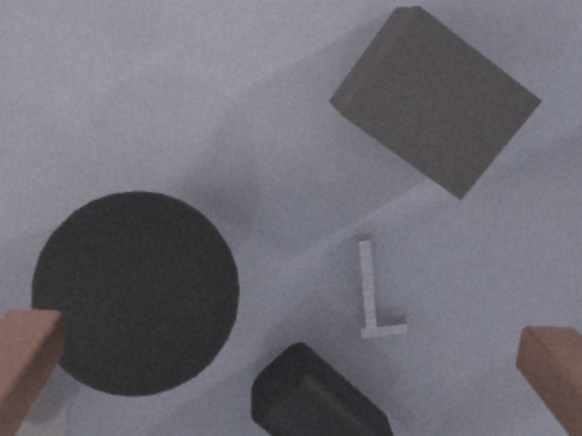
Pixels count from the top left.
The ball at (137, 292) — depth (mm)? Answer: around 151 mm
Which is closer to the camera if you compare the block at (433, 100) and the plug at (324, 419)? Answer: the block
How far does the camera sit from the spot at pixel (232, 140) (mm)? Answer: around 196 mm
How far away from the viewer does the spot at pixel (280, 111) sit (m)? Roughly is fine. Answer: around 0.19 m
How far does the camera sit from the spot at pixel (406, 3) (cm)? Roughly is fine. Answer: around 19 cm
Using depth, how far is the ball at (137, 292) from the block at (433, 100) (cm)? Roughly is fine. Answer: around 9 cm
